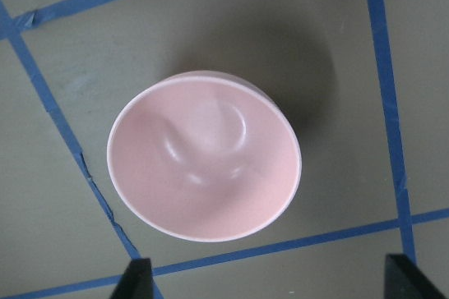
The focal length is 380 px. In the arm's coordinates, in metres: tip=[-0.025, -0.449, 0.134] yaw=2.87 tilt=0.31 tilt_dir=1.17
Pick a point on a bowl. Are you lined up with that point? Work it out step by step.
Bowl: pixel (204, 158)
Where the gripper would land: (262, 144)
Gap right in the picture ≈ -0.043 m
Gap up in the picture ≈ -0.019 m
Picture right, in the arm's axes = (cos(yaw), sin(yaw)) = (cos(2.87), sin(2.87)) = (-0.963, 0.268)
Picture up, in the arm's axes = (-sin(yaw), cos(yaw)) = (-0.268, -0.963)
Move = gap right × picture right + gap up × picture up = -0.043 × (-0.963, 0.268) + (-0.019) × (-0.268, -0.963) = (0.047, 0.007) m
New position = tip + move = (-0.025, -0.449) + (0.047, 0.007) = (0.022, -0.442) m
Length of the move = √(0.047² + 0.007²) = 0.048 m
Lined up (within 0.02 m)? 0.048 ≥ 0.02, so no
